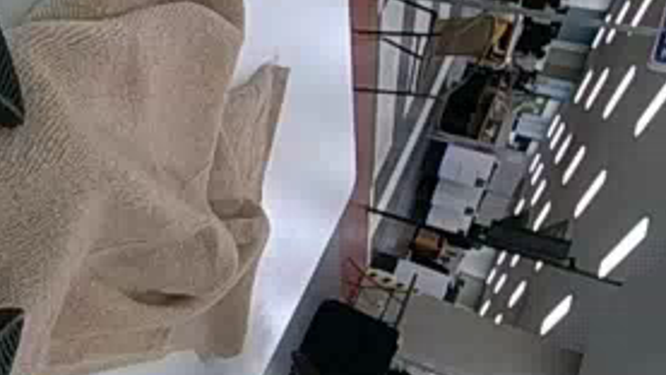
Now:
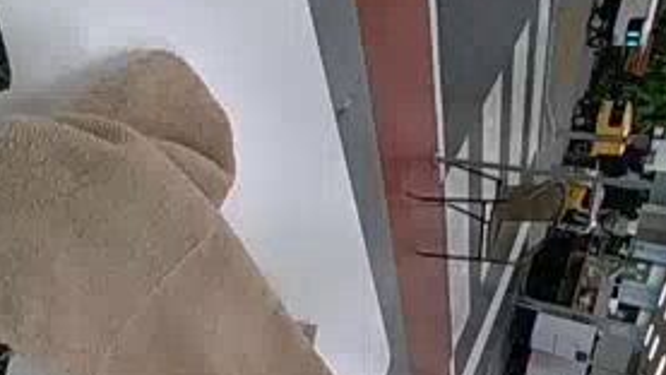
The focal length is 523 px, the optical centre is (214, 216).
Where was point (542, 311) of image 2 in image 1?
[451, 143]
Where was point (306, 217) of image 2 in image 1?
[312, 38]
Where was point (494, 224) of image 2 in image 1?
[426, 58]
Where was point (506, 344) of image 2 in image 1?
[417, 174]
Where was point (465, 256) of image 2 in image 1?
[393, 90]
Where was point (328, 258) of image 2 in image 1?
[323, 81]
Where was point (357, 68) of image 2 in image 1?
out of view
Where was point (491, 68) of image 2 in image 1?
out of view
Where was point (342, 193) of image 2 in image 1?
[341, 14]
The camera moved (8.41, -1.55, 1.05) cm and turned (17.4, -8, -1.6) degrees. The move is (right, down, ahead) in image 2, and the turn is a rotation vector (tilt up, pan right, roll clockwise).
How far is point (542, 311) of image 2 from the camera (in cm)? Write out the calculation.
In image 1: (451, 143)
Lens distortion: small
Without the rotation = (451, 143) rotated by (-17.4, 8, 1.6) degrees = (548, 312)
Parallax in x = 548 - 542 = 6 px, too small to triangulate
Depth ≈ 761.9 cm
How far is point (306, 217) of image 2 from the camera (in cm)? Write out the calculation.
In image 1: (312, 38)
Lens distortion: small
Without the rotation = (312, 38) rotated by (-17.4, 8, 1.6) degrees = (386, 204)
Parallax in x = 386 - 306 = 80 px
Pixels from centre = 386 - 214 = 172 px
Depth = (focal length * move right - pixels from centre * move ahead) / parallax = (523 * 8.41 - 172 * 1.05) / 80 = (4398.43 - 180.6) / 80 = 4217.83 / 80 = 52.7 cm
